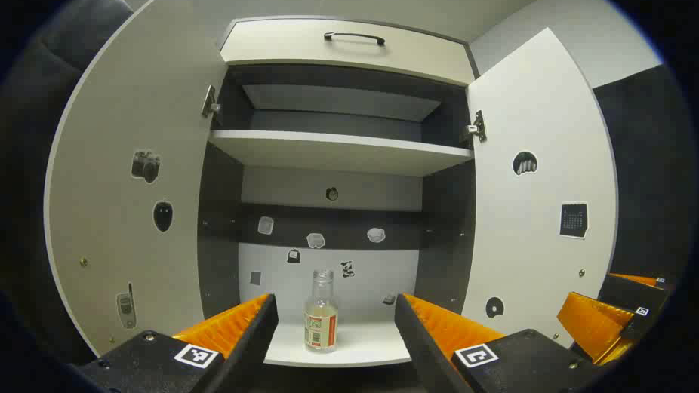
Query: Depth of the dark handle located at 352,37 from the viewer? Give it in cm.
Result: about 36.0 centimetres
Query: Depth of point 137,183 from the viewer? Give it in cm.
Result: about 16.9 centimetres
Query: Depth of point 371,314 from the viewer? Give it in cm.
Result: about 58.5 centimetres
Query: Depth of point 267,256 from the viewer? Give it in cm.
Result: about 57.6 centimetres
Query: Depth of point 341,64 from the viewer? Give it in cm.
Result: about 37.0 centimetres
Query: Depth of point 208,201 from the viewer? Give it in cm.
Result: about 37.6 centimetres
